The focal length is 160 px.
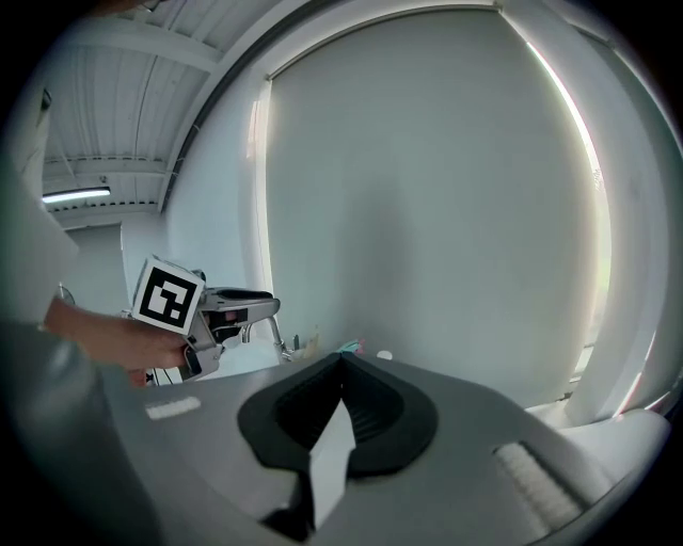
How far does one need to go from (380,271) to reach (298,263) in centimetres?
37.5

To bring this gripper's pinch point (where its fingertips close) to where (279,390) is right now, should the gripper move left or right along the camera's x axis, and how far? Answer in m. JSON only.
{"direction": "left", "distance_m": 0.022}

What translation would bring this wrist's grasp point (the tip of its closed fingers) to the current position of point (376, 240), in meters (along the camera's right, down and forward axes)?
(0.123, -0.163, 0.447)

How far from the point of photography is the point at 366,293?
23.56 inches

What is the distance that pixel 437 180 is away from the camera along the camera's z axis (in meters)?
0.436

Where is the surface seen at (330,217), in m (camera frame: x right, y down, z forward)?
(-0.051, -0.217, 0.618)

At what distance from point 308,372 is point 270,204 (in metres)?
0.865

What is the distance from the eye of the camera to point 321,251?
657 millimetres

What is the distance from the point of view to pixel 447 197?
1.418 ft

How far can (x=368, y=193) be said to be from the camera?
539 millimetres

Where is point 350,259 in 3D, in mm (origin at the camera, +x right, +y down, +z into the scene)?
(28, -46, 607)

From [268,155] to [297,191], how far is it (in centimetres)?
35.2

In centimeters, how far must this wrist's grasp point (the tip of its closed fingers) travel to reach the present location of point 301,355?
50.4

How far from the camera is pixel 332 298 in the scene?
26.30 inches

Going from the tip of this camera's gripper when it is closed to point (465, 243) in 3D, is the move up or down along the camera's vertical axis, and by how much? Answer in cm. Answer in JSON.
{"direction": "up", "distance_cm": 14.2}

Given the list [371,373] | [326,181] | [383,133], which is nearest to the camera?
[371,373]

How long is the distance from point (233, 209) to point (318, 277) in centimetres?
58.4

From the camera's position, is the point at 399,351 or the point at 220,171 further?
the point at 220,171

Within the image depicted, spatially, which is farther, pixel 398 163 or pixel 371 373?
pixel 398 163

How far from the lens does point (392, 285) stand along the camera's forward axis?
553 mm

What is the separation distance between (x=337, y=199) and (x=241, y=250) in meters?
0.511

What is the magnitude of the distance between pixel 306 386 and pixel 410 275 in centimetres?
51.5

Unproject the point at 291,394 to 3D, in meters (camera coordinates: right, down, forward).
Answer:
(-0.023, 0.056, 0.061)

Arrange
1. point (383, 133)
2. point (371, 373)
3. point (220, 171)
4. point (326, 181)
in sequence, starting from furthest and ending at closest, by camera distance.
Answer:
point (220, 171), point (326, 181), point (383, 133), point (371, 373)

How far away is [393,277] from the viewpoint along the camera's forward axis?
548mm

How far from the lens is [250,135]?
66.0 cm

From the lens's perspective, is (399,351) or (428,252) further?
(399,351)
